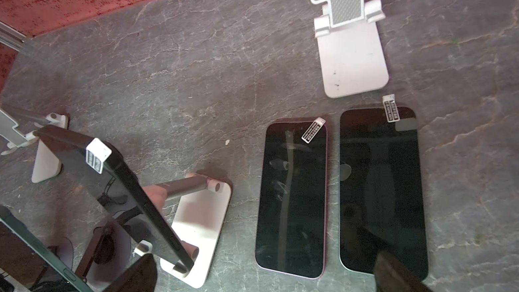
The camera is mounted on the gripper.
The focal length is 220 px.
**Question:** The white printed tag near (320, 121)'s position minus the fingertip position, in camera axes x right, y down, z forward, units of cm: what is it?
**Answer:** (6.4, -7.1, 15.1)

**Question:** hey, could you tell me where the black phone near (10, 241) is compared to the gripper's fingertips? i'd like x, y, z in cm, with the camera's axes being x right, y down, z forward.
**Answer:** (-23.4, 3.6, 11.2)

